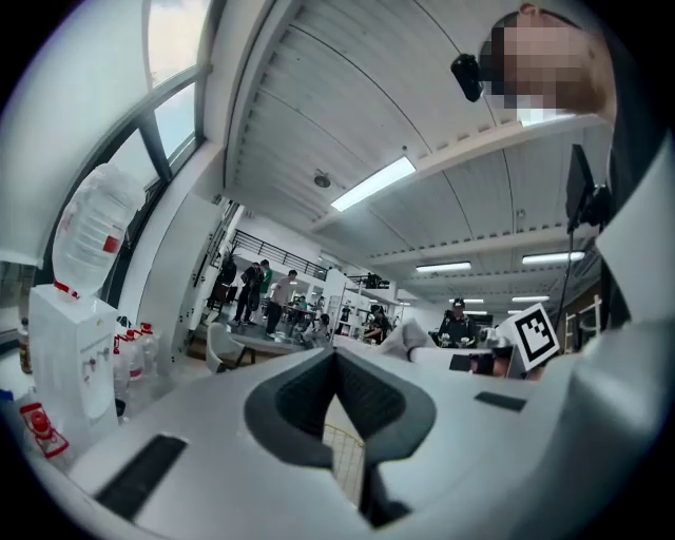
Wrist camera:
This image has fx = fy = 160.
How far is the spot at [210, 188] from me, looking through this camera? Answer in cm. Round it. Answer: 183 centimetres
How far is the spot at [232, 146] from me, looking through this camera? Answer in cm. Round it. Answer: 157 centimetres
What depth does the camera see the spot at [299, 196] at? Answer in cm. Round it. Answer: 275 centimetres
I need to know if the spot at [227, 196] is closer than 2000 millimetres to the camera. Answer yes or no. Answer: no
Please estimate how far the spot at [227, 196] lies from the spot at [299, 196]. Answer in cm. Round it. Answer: 142 centimetres
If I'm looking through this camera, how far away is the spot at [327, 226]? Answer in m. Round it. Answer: 3.49 metres
